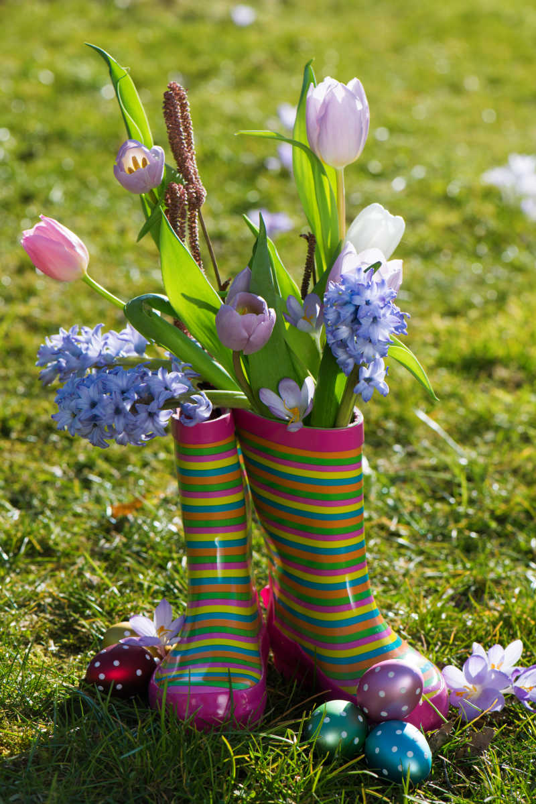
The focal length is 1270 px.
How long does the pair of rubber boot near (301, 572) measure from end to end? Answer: approximately 213 millimeters
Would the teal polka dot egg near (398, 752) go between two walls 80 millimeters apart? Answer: yep
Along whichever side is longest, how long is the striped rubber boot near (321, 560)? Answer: approximately 230 millimeters
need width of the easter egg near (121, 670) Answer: approximately 39 millimeters
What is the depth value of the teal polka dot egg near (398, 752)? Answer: approximately 842 millimeters
